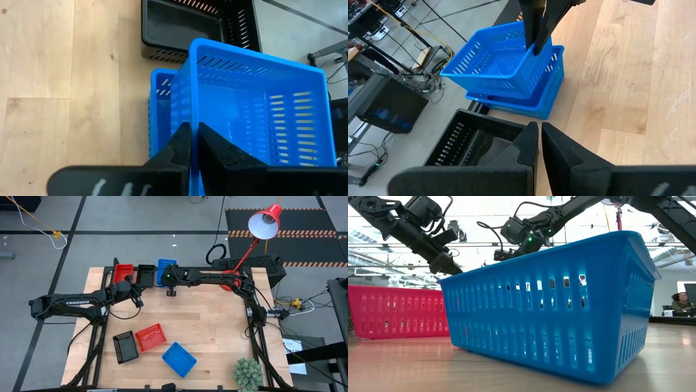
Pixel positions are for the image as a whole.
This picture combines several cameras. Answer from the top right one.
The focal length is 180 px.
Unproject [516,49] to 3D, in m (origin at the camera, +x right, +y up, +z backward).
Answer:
(-0.012, 0.087, -0.302)

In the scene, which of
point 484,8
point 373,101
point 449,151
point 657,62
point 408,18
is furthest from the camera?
point 408,18

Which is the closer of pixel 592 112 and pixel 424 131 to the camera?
pixel 592 112

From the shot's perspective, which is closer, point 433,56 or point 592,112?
point 592,112

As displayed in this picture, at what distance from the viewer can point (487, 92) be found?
0.838 ft

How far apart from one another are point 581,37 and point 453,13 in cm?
369.3

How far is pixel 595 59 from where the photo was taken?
0.291 metres

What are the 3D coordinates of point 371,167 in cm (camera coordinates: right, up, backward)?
(-162.8, -72.4, -187.0)

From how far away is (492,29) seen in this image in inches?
11.23

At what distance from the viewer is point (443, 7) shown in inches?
150.48

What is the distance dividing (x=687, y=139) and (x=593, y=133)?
91 millimetres

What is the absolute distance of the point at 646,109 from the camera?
0.702 feet

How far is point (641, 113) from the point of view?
215mm

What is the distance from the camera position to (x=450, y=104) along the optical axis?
1.859 meters

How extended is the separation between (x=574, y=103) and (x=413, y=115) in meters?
2.173

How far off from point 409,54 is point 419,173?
3.384 metres

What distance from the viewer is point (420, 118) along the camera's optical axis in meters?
1.991
